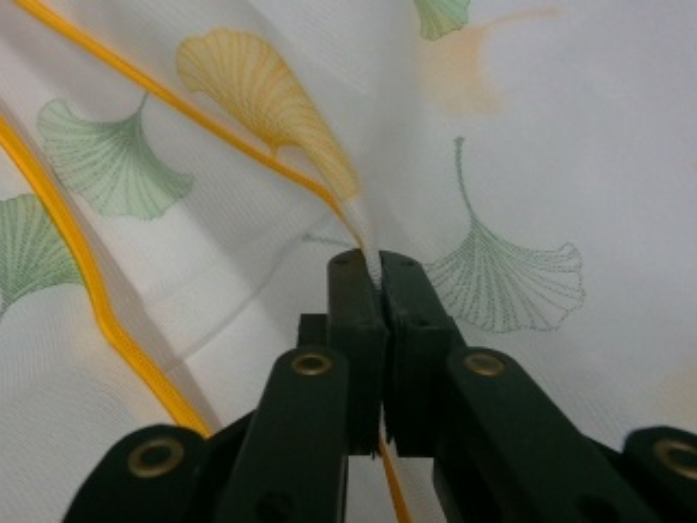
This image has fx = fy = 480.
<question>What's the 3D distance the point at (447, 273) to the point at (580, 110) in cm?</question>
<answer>around 8.1 cm</answer>
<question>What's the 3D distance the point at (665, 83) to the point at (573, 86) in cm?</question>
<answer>around 3.2 cm</answer>
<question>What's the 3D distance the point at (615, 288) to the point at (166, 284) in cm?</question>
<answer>around 14.2 cm</answer>
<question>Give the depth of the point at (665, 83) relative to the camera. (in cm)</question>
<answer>around 17.4 cm</answer>
